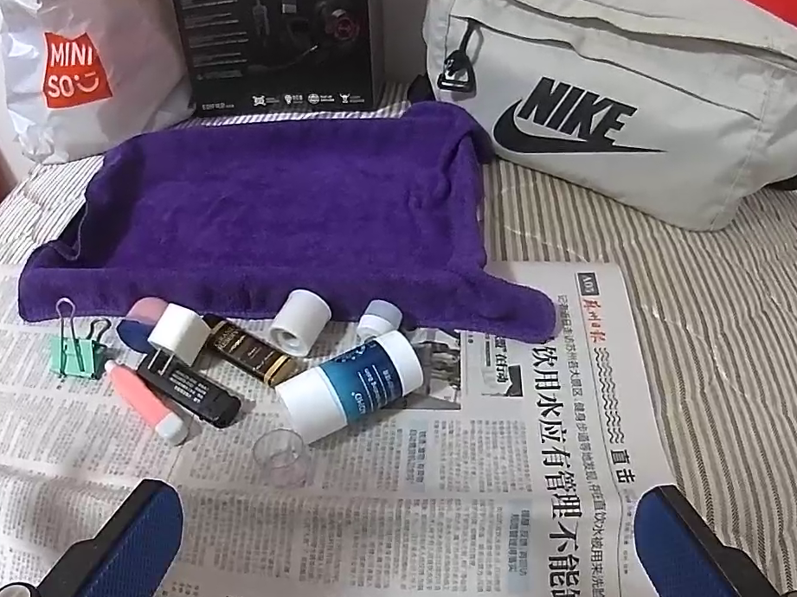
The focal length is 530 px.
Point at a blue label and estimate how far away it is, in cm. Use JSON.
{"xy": [367, 383], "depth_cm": 27.7}
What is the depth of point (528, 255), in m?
0.384
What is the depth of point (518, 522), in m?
0.246
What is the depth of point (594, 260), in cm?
38.2
